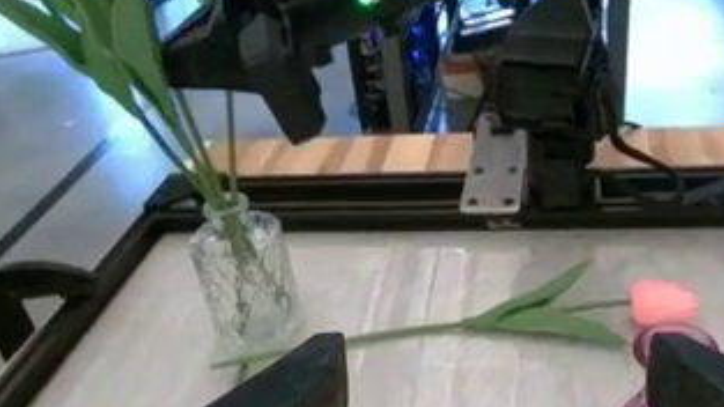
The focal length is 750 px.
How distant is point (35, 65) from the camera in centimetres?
404.7

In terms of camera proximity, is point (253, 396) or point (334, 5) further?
point (334, 5)

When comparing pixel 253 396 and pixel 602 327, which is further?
pixel 602 327

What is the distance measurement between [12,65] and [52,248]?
2.06 meters

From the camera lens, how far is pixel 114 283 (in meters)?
0.63

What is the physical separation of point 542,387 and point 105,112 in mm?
3204

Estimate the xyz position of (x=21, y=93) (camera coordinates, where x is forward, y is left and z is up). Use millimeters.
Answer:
(3735, 1606, 517)

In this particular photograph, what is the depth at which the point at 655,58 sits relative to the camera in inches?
113.82

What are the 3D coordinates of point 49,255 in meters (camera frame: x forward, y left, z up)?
(2.383, 0.953, -0.163)

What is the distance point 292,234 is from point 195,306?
0.11 metres

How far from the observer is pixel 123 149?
3.01m

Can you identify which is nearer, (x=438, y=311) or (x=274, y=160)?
(x=438, y=311)

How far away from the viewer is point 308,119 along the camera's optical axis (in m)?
0.37

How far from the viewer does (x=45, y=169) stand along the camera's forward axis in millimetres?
2949

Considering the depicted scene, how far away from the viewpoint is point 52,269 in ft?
1.97

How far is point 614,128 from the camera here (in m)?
0.58

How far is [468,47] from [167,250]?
1822mm
